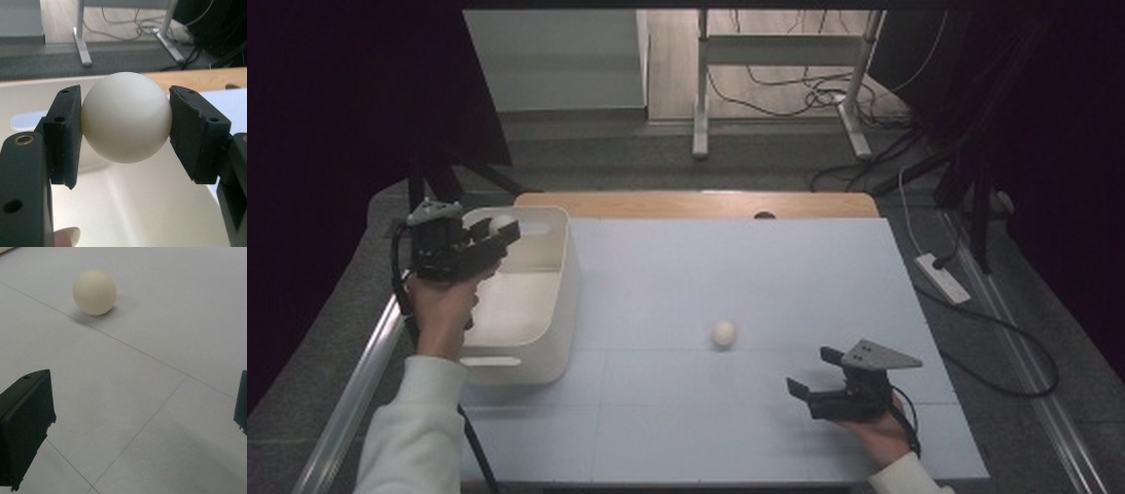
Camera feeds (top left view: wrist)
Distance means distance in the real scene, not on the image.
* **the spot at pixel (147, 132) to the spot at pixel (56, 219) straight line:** 8 in
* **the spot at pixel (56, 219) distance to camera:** 10 in
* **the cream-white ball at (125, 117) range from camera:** 4 in
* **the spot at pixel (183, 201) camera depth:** 7 in
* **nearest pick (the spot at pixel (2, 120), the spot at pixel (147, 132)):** the spot at pixel (147, 132)
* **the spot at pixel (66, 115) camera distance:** 3 in
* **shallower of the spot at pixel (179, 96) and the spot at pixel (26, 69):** the spot at pixel (179, 96)
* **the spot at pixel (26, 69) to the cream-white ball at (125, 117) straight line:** 62 in
